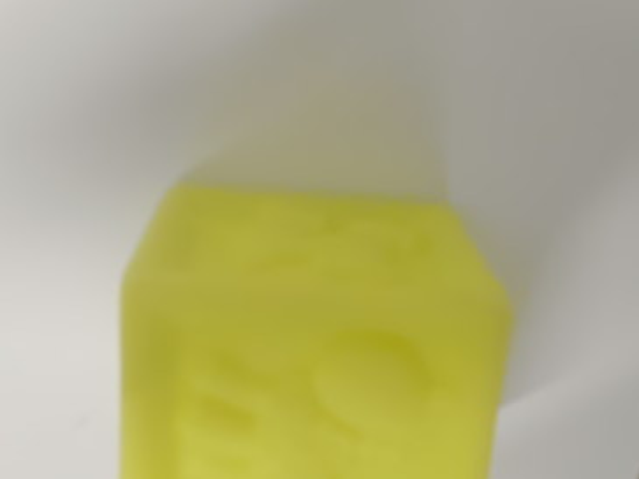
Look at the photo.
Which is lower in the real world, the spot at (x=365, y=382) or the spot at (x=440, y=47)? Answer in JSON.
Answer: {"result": "spot at (x=440, y=47)"}
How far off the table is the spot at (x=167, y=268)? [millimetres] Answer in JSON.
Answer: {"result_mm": 48}
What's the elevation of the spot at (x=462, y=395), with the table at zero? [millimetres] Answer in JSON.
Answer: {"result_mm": 51}
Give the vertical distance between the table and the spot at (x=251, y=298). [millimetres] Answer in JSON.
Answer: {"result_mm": 53}
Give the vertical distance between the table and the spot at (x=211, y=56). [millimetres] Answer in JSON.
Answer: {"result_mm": 0}
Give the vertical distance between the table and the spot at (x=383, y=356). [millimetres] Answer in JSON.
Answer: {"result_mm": 51}
